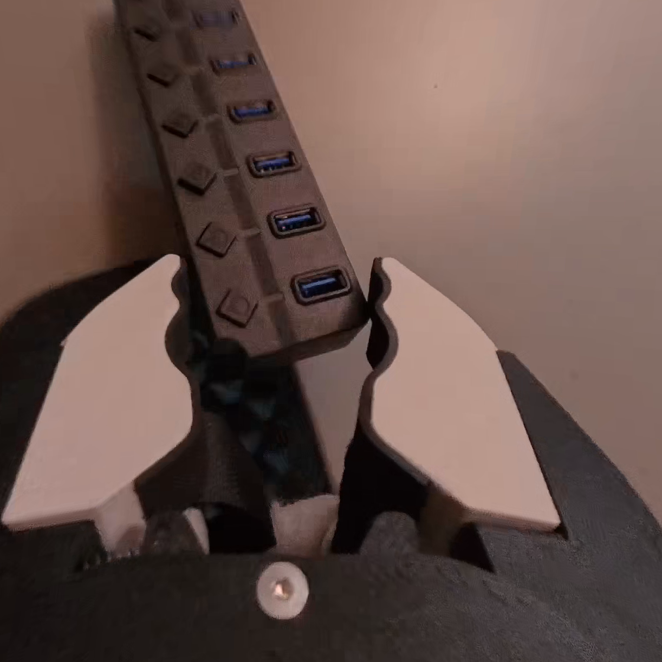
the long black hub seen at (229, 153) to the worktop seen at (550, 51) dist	18.3 centimetres
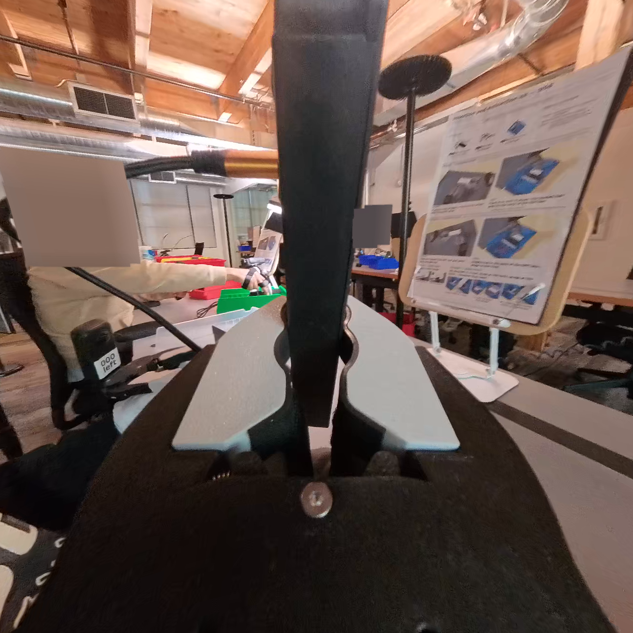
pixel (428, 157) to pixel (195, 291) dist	514.9 centimetres
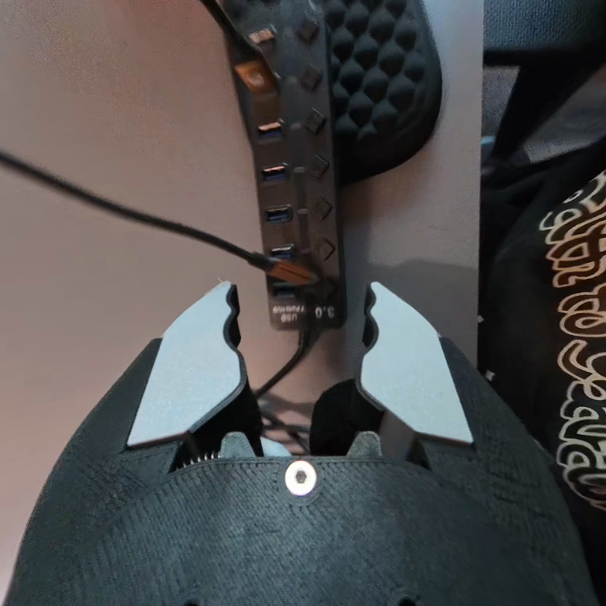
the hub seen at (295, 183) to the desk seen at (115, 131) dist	18.6 centimetres
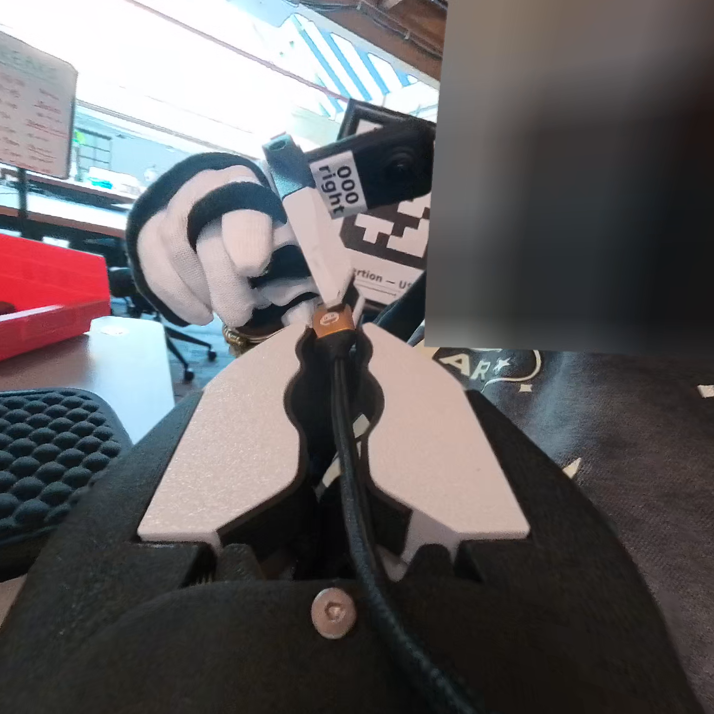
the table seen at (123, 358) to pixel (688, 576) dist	50.9 centimetres
